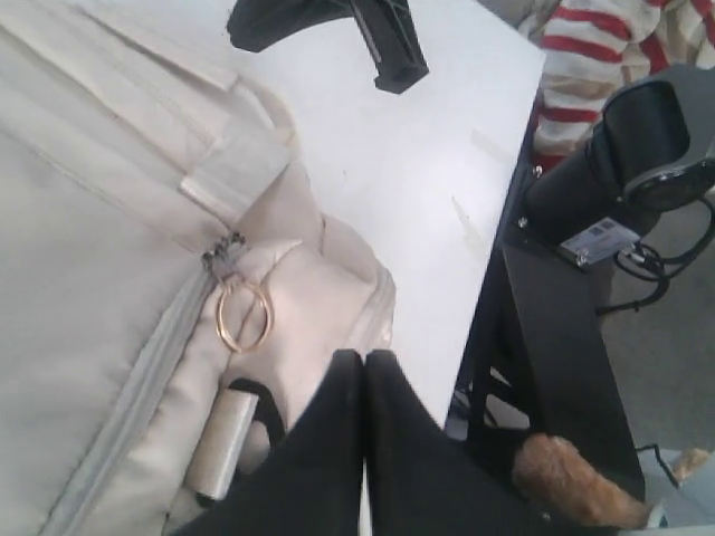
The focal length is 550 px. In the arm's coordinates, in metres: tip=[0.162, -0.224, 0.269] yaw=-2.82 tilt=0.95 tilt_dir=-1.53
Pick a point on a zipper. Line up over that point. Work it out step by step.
Zipper: at (142, 391)
Where the gripper would land: (201, 504)
Error right in the picture ≈ -0.044 m
Error up in the picture ≈ 0.022 m
Picture right, in the arm's axes = (cos(yaw), sin(yaw)) = (cos(-2.82), sin(-2.82)) = (-0.949, -0.316)
Picture up, in the arm's axes = (-sin(yaw), cos(yaw)) = (0.316, -0.949)
Move = error right × picture right + error up × picture up = -0.044 × (-0.949, -0.316) + 0.022 × (0.316, -0.949) = (0.049, -0.007) m
Goal = tip + move = (0.162, -0.224) + (0.049, -0.007) = (0.211, -0.231) m
Length of the move = √(0.049² + (-0.007)²) = 0.049 m
Already lined up (within 0.02 m)? 0.049 ≥ 0.02, so no
